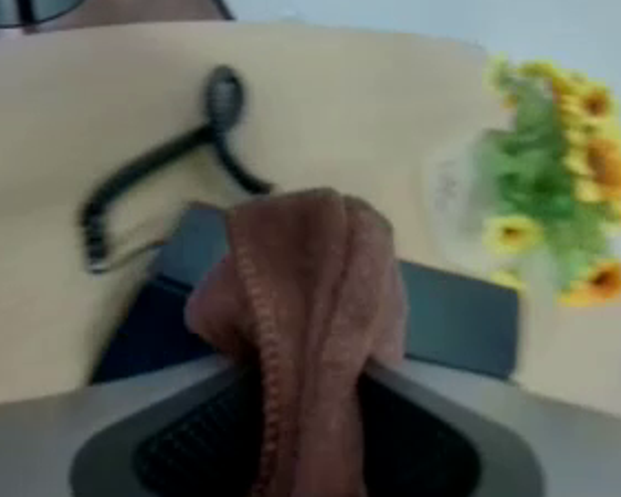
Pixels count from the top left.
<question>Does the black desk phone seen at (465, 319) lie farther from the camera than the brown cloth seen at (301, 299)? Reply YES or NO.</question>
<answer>YES</answer>
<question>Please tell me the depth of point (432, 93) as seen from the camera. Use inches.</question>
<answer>Estimated at 15.0 inches.</answer>
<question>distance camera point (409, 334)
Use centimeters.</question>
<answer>Roughly 14.9 centimeters from the viewpoint.</answer>
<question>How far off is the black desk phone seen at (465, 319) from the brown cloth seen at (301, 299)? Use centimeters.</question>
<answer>Approximately 9.2 centimeters.</answer>
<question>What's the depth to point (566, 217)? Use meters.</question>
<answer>Around 0.186 meters.</answer>
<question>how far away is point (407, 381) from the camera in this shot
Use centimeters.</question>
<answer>About 9.1 centimeters from the camera.</answer>
